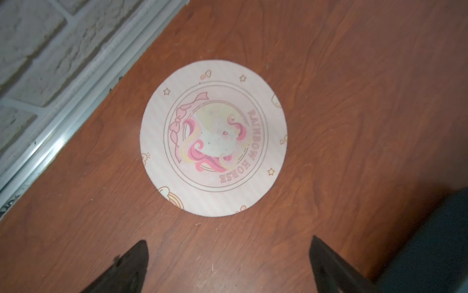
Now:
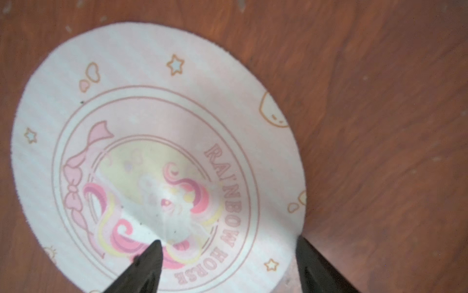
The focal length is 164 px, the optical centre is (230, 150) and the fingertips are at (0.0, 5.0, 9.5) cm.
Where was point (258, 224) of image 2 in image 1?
[266, 149]
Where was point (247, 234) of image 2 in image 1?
[261, 153]
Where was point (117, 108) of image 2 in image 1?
[214, 88]
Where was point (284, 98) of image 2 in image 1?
[280, 98]
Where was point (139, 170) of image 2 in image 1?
[216, 115]
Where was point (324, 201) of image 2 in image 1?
[293, 141]
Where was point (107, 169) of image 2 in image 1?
[200, 113]
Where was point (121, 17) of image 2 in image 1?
[224, 58]
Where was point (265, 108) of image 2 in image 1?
[273, 99]
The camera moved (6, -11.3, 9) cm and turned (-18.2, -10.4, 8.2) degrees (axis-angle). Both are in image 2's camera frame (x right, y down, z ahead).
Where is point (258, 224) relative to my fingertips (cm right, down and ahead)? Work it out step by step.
Same point in image 1: (266, 149)
Lens distortion: small
Without the rotation = (266, 149) rotated by (18.2, 10.4, -8.2) degrees = (298, 85)
Parallax in y = 85 - 224 = -139 px
Pixels from centre = 85 - 150 = -65 px
Depth = (focal length · move down - pixels from centre · move ahead) / parallax = (164 · (-11.3) - (-65) · 9) / (-139) = (-1853.2 - (-585)) / (-139) = -1268.2 / (-139) = 9.1 cm
Right of the camera ≈ 1.5 cm
Down from the camera ≈ 3.8 cm
From the fingertips = (right, down, depth) - fingertips = (1.5, 3.8, 9.1) - (0.0, 5.0, 9.5) = (1.5, -1.2, -0.4) cm
Between the fingers? maybe
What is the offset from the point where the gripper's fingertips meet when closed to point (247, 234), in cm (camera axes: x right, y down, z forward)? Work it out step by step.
Same point in image 1: (261, 153)
Lens distortion: small
Without the rotation = (261, 153) rotated by (18.2, 10.4, -8.2) degrees = (292, 91)
Parallax in y = 91 - 234 = -143 px
Pixels from centre = 91 - 150 = -59 px
Depth = (focal length · move down - pixels from centre · move ahead) / parallax = (164 · (-11.3) - (-59) · 9) / (-143) = (-1853.2 - (-531)) / (-143) = -1322.2 / (-143) = 9.2 cm
Right of the camera ≈ 0.9 cm
Down from the camera ≈ 4.4 cm
From the fingertips = (right, down, depth) - fingertips = (0.9, 4.4, 9.2) - (0.0, 5.0, 9.5) = (0.9, -0.6, -0.3) cm
Between the fingers? yes
